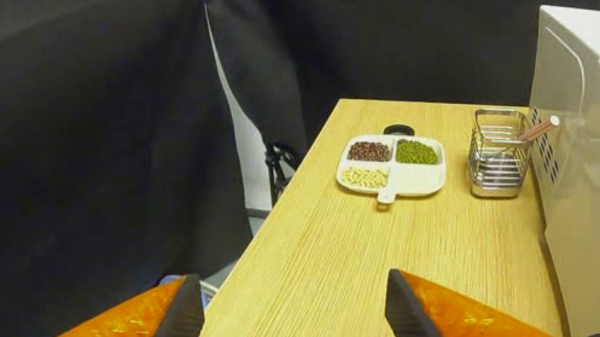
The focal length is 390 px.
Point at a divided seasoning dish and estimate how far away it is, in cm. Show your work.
Position in the image: (391, 166)
Edges: (337, 169), (446, 169)
Size in pixels = 446 − 337 = 109 px
Physical size ≈ 15.7 cm
Depth = focal length × physical size ÷ size in pixels = 390 × 15.7 ÷ 109 = 56.2 cm
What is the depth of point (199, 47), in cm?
89.5
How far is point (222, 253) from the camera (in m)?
1.090
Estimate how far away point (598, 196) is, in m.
0.242
